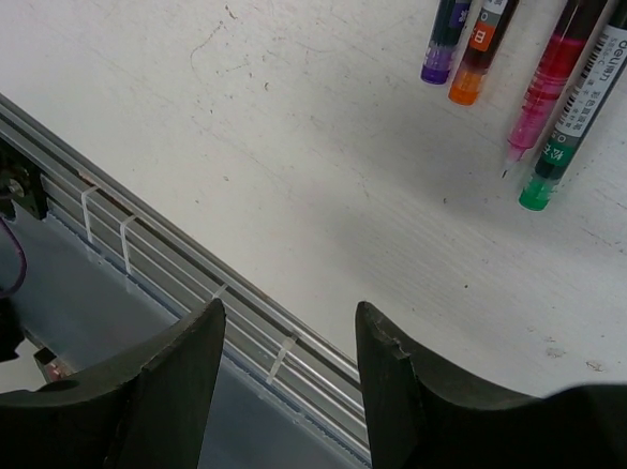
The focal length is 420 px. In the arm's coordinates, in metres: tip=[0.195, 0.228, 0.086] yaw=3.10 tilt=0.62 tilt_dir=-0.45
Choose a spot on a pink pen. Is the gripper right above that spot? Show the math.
Pink pen: at (579, 18)
Going straight down, the gripper lands at: (379, 218)
Gap right in the image ≈ 0.055 m
Gap up in the image ≈ 0.088 m
Image right, in the arm's axes = (cos(yaw), sin(yaw)) = (cos(3.10), sin(3.10)) = (-0.999, 0.042)
Image up, in the arm's axes = (-sin(yaw), cos(yaw)) = (-0.042, -0.999)
Move = gap right · image right + gap up · image up = 0.055 · (-0.999, 0.042) + 0.088 · (-0.042, -0.999) = (-0.059, -0.086) m
New position = tip + move = (0.195, 0.228) + (-0.059, -0.086) = (0.136, 0.142) m
Distance to move = √((-0.059)² + (-0.086)²) = 0.104 m
Lined up (within 0.02 m)? 0.104 ≥ 0.02, so no
